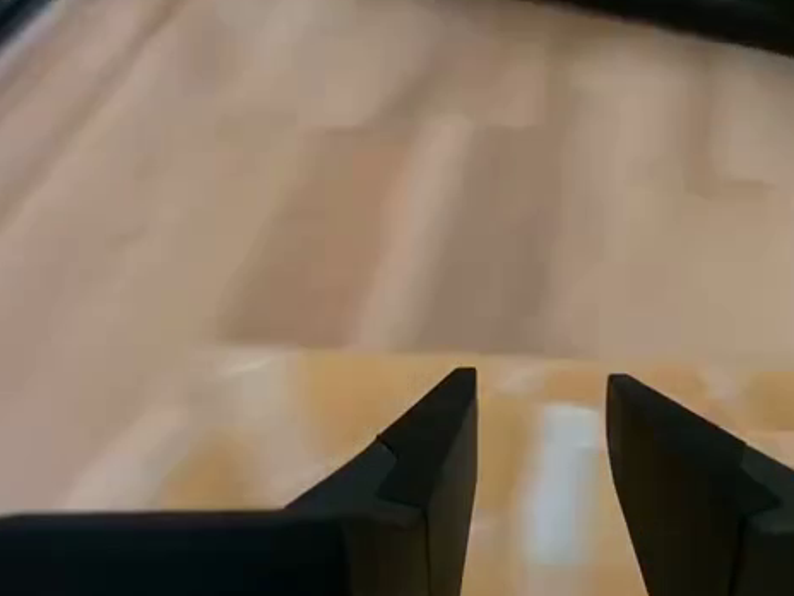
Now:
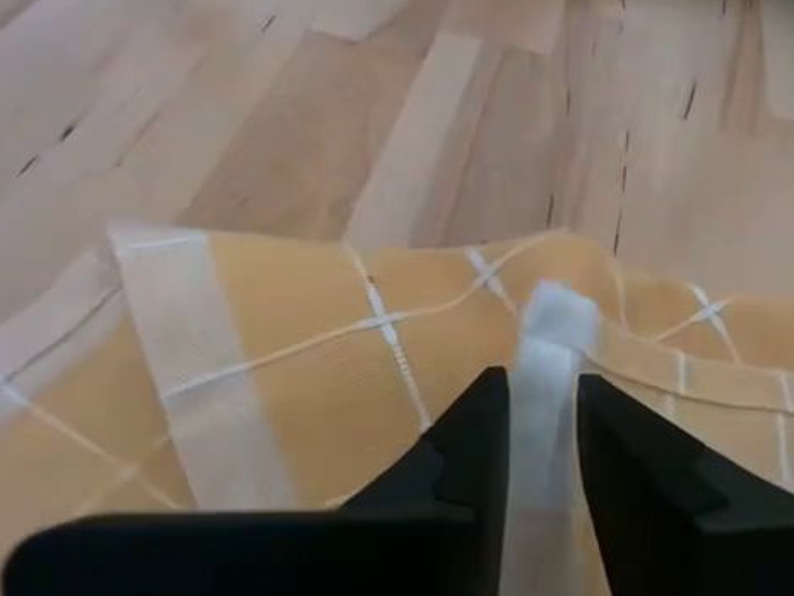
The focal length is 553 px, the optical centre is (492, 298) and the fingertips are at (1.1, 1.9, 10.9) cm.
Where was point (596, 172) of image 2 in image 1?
[572, 239]
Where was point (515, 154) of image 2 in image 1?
[499, 228]
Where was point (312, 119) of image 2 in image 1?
[326, 206]
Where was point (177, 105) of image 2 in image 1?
[216, 203]
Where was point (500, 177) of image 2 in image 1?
[488, 249]
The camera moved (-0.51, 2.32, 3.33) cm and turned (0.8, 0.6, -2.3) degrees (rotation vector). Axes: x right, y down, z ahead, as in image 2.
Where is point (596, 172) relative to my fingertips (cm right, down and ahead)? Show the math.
Same point in image 1: (572, 239)
Lens distortion: small
Corrected for the turn = (572, 239) rotated by (-0.8, -0.6, 2.3) degrees = (568, 250)
Parallax in y = 250 − 172 = 78 px
Pixels from centre = 250 − 298 = -48 px
Depth = (focal length × move down − pixels from centre × move ahead) / parallax = (553 × 2.32 − (-48) × 3.33) / 78 = (1282.96 − (-159.84)) / 78 = 1442.8 / 78 = 18.5 cm
Right of the camera = (x − centre x) × depth / focal length = (596 − 492) × 18.5 / 553 = 3.5 cm
Down from the camera = (y − centre y) × depth / focal length = (172 − 298) × 18.5 / 553 = -4.2 cm
From the fingertips = (right, down, depth) − fingertips = (3.5, -4.2, 18.5) − (1.1, 1.9, 10.9) = (2.4, -6.1, 7.6) cm
If I closed now, would that point be between the fingertips? no
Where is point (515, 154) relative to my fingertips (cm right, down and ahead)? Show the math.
Same point in image 1: (499, 228)
Lens distortion: small
Corrected for the turn = (499, 228) rotated by (-0.8, -0.6, 2.3) degrees = (496, 236)
Parallax in y = 236 − 154 = 82 px
Pixels from centre = 236 − 298 = -62 px
Depth = (focal length × move down − pixels from centre × move ahead) / parallax = (553 × 2.32 − (-62) × 3.33) / 82 = (1282.96 − (-206.46)) / 82 = 1489.42 / 82 = 18.2 cm
Right of the camera = (x − centre x) × depth / focal length = (515 − 492) × 18.2 / 553 = 0.8 cm
Down from the camera = (y − centre y) × depth / focal length = (154 − 298) × 18.2 / 553 = -4.7 cm
From the fingertips = (right, down, depth) − fingertips = (0.8, -4.7, 18.2) − (1.1, 1.9, 10.9) = (-0.3, -6.6, 7.3) cm
If I closed now, would that point be between the fingertips? no
